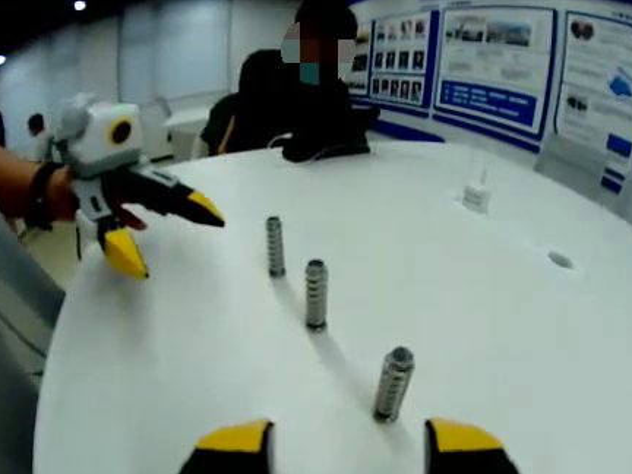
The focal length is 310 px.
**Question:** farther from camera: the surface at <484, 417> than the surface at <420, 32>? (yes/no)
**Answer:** No

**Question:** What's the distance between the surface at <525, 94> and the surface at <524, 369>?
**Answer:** 2.330 m

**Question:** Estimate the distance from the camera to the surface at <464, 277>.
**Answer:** 0.287 m

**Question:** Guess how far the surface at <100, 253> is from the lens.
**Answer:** 0.335 m

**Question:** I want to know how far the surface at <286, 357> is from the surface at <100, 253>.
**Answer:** 0.305 m

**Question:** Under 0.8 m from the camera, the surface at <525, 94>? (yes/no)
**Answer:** No

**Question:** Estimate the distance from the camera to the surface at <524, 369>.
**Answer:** 0.178 m

